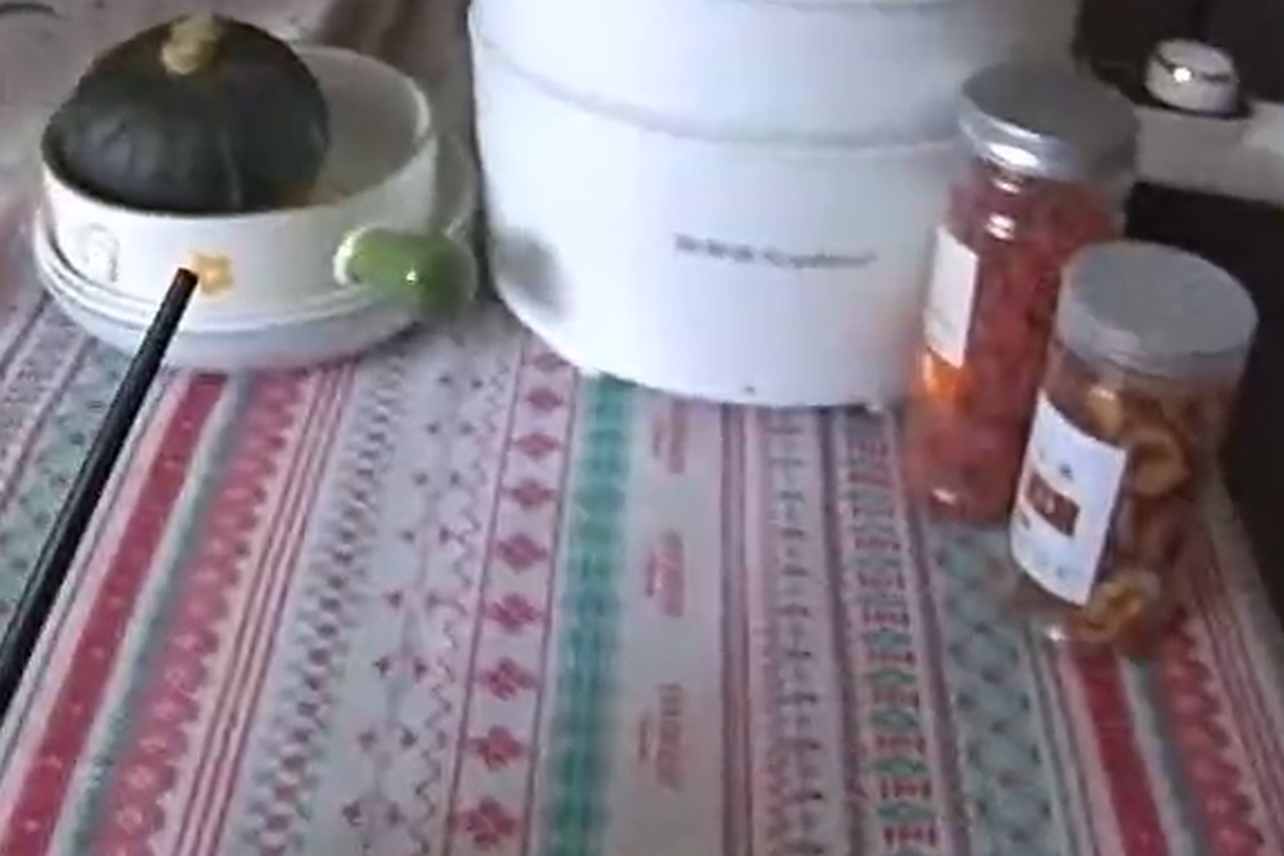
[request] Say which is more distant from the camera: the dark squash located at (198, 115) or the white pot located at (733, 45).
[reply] dark squash
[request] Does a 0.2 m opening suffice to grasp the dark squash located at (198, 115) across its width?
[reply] Yes.
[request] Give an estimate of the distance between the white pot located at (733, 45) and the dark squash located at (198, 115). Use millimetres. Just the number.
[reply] 205
